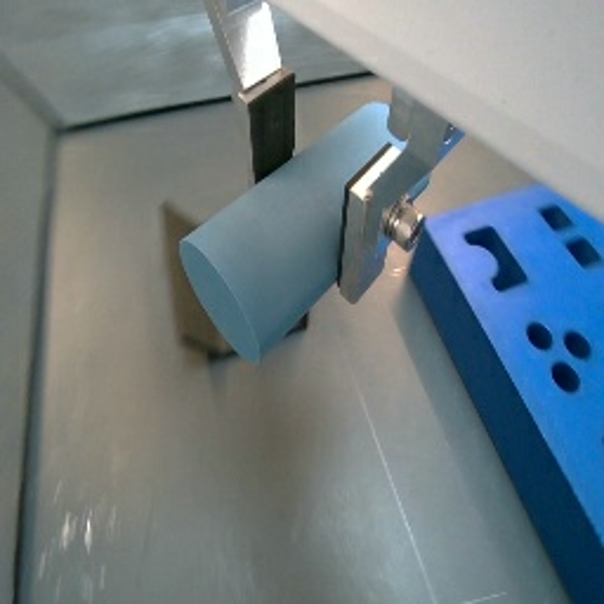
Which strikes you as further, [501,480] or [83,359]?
[83,359]

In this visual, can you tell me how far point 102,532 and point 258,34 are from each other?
0.819 ft

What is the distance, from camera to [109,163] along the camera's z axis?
0.420m

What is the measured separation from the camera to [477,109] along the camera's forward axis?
0.210 feet

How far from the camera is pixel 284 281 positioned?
129 mm

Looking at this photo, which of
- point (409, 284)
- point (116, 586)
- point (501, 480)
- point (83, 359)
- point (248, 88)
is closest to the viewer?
point (248, 88)

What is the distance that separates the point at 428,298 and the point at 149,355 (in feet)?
0.807

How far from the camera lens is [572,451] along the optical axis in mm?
227

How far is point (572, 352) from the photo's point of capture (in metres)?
0.274

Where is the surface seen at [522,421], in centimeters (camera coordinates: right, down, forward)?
(15.4, 6.1, 24.7)

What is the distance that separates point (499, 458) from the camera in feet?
0.902

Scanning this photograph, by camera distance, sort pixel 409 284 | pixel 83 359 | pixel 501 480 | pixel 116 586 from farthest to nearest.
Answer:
pixel 409 284, pixel 83 359, pixel 501 480, pixel 116 586

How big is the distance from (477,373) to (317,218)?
0.683 feet

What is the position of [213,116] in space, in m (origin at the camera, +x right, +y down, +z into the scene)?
(-0.104, -0.177, 0.467)

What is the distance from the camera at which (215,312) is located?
14.5cm

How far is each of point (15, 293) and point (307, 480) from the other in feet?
0.893

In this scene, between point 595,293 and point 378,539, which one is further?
point 595,293

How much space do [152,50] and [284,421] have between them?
0.388 meters

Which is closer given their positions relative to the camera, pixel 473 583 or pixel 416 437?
pixel 473 583

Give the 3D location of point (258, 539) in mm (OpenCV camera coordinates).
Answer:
(-25, 120, 246)

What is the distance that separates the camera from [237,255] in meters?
0.125

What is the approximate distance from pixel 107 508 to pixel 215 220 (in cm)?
20.3

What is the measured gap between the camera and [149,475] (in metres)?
0.264
